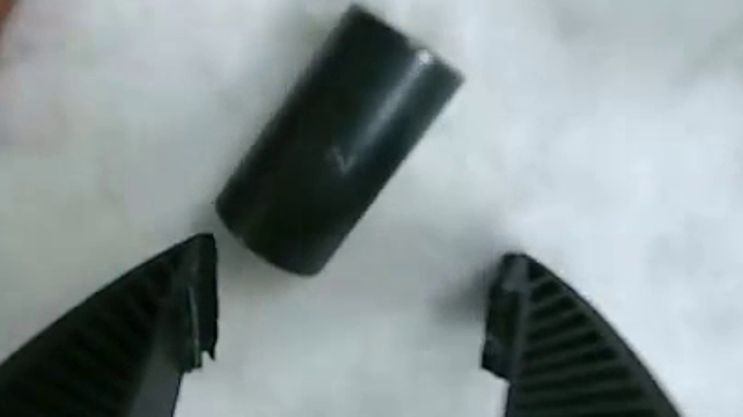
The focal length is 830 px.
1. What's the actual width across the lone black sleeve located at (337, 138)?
about 2 cm
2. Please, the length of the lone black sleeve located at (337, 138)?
about 4 cm
